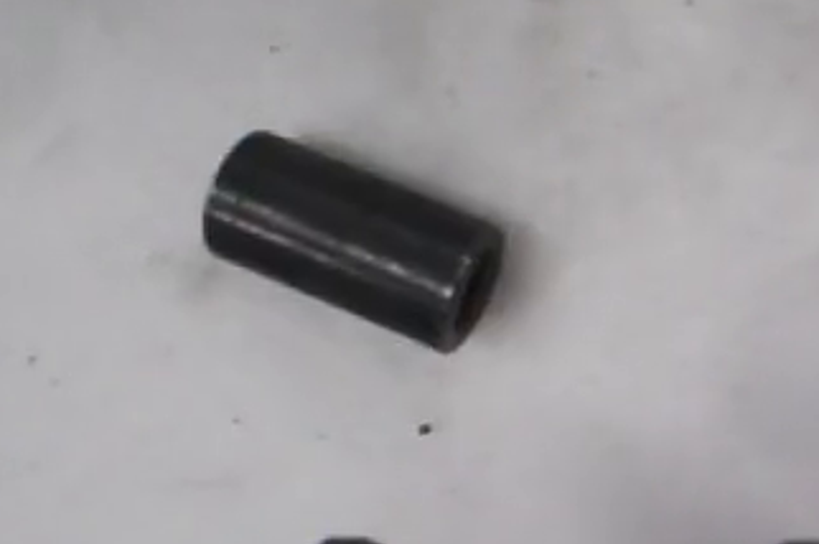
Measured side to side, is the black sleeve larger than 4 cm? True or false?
False
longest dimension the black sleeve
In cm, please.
Around 3.7 cm
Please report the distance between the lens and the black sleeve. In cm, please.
Around 15.0 cm
